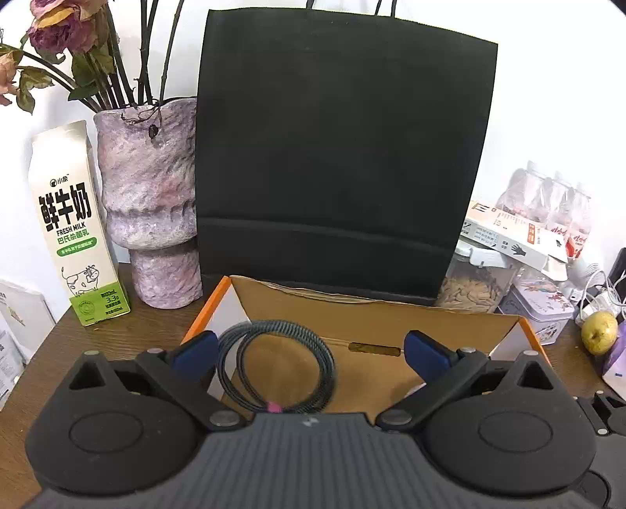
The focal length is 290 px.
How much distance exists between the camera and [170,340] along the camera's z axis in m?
0.29

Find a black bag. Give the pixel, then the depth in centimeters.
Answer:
(344, 156), 22.9 centimeters

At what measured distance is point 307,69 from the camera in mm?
195

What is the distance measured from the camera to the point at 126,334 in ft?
0.93

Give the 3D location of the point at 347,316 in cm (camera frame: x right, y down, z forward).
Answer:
(3.6, 5.6, 28.7)

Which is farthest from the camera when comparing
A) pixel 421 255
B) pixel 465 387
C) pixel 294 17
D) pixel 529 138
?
pixel 529 138

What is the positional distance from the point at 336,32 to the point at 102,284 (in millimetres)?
346

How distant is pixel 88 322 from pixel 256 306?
222 millimetres

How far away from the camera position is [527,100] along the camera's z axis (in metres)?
0.27

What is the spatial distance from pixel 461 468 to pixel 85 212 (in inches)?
13.10

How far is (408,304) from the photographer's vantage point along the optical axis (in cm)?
27.0

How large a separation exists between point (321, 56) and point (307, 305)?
22.6cm

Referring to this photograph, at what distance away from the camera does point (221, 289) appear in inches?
10.39

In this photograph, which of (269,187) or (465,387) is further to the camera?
(269,187)

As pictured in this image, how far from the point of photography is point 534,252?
23.3 cm

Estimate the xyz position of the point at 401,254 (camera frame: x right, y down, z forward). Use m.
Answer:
(0.086, -0.005, 0.269)

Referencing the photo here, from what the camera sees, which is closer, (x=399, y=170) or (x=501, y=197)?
(x=399, y=170)

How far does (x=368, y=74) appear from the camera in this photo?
0.19 meters
